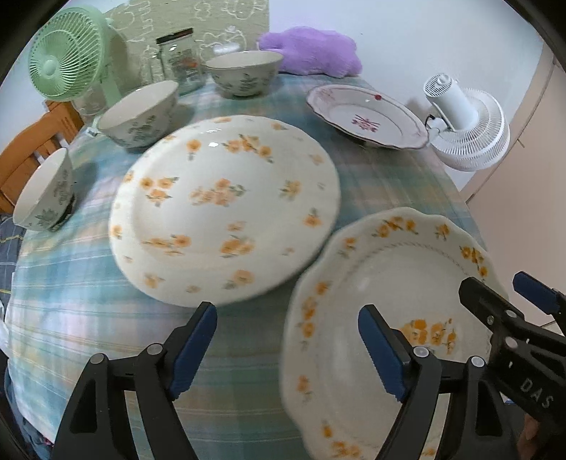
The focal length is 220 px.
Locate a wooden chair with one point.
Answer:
(29,146)

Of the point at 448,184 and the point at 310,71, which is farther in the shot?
the point at 310,71

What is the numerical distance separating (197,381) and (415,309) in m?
0.178

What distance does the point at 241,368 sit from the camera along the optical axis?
129 mm

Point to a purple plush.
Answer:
[313, 50]

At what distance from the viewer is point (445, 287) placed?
0.498 ft

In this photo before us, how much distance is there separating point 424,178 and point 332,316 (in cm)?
21.5

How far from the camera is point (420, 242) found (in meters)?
0.161

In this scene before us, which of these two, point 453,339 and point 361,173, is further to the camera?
point 361,173

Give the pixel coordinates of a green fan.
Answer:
(65, 55)

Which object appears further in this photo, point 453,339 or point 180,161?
point 180,161

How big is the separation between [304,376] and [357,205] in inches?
6.21

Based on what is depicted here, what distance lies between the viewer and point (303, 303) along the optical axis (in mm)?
120

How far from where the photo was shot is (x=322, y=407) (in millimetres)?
100

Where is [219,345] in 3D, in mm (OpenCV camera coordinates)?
(-46, 82, 137)

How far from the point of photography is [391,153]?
0.826 ft

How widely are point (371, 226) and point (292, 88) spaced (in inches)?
12.80

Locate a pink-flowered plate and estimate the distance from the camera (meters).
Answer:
[366, 116], 0.291 meters

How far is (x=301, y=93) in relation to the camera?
33.1 cm

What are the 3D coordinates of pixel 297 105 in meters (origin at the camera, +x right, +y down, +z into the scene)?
(0.022, -0.195, 0.305)

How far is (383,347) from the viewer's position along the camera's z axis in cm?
7.5

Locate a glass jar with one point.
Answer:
[180, 60]
